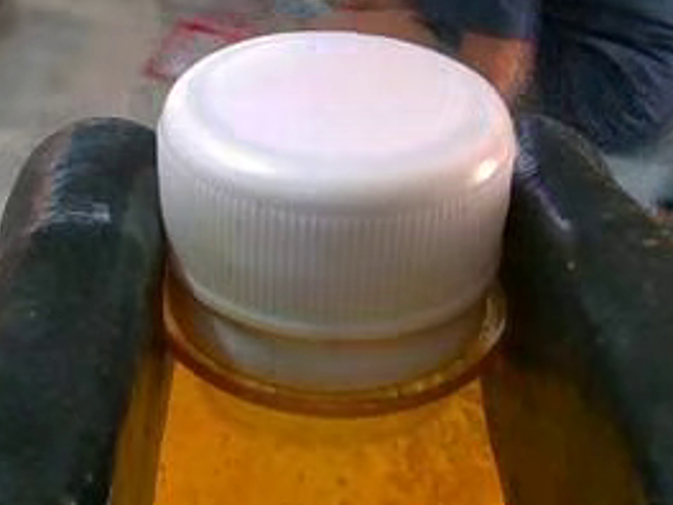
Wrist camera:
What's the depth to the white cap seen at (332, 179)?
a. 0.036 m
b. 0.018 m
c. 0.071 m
c
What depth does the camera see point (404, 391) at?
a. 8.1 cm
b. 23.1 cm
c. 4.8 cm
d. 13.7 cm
a
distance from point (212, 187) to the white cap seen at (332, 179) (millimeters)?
9 mm
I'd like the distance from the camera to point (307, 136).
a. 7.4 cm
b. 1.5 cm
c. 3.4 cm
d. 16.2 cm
a
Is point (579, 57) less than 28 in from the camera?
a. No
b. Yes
a
